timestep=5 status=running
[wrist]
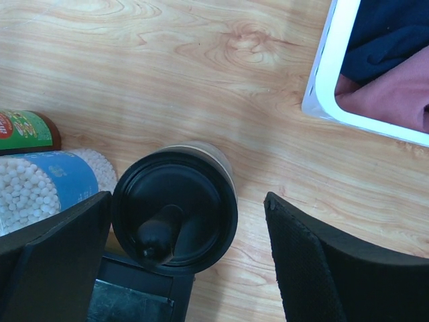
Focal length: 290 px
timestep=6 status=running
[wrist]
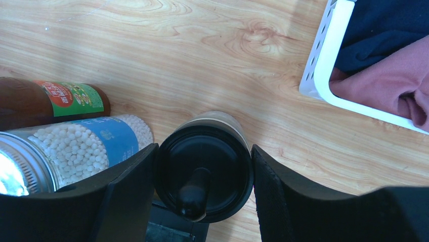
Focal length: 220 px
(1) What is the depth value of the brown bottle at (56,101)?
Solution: approximately 0.168m
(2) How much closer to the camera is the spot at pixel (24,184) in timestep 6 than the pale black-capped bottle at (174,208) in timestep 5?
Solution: 0.035m
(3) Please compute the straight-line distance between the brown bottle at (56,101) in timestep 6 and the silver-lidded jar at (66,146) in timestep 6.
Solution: approximately 0.063m
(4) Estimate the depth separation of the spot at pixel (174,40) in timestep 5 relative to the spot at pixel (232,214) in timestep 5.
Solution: approximately 0.102m
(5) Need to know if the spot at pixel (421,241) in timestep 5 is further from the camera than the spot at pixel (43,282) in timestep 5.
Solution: yes
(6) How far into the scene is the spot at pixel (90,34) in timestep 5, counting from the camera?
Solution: approximately 0.234m
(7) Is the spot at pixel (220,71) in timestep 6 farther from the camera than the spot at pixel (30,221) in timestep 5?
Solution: yes
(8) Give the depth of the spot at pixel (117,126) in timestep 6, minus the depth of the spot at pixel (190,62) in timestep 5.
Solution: -0.048m
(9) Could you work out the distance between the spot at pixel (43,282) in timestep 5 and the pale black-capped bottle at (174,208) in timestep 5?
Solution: approximately 0.060m
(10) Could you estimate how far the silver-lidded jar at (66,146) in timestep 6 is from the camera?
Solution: approximately 0.127m
